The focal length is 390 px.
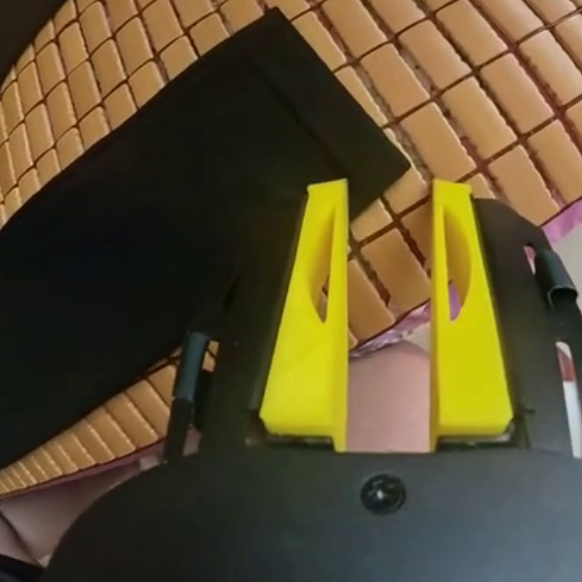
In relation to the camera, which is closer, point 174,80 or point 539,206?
point 539,206

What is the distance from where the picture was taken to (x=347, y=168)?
152 mm

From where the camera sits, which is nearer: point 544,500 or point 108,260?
point 544,500

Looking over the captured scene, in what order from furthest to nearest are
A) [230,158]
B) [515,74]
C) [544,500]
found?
1. [230,158]
2. [515,74]
3. [544,500]

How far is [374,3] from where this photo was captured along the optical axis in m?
0.14

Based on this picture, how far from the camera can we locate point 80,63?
19.5 centimetres

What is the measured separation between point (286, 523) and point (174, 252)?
14.9 cm

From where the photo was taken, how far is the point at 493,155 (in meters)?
0.13

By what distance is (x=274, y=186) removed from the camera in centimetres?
16.3

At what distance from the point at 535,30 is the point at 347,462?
0.17m

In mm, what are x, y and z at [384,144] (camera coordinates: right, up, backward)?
(36, 58, -147)

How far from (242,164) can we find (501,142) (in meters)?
0.11

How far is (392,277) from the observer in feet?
0.51

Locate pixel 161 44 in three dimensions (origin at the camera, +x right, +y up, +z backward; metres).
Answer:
(-0.074, 0.121, -0.175)

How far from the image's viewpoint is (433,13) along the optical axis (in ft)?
0.43

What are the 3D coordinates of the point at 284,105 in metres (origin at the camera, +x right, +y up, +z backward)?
(-0.005, 0.078, -0.157)

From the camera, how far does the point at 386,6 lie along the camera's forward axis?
5.42 inches

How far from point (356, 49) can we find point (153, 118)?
10.4 centimetres

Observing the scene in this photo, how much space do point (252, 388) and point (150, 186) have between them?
0.465 ft

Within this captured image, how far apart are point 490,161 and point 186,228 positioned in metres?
0.14

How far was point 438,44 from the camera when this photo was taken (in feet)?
0.44

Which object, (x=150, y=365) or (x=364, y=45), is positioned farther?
(x=150, y=365)

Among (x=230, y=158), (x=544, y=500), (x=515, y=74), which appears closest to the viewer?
(x=544, y=500)
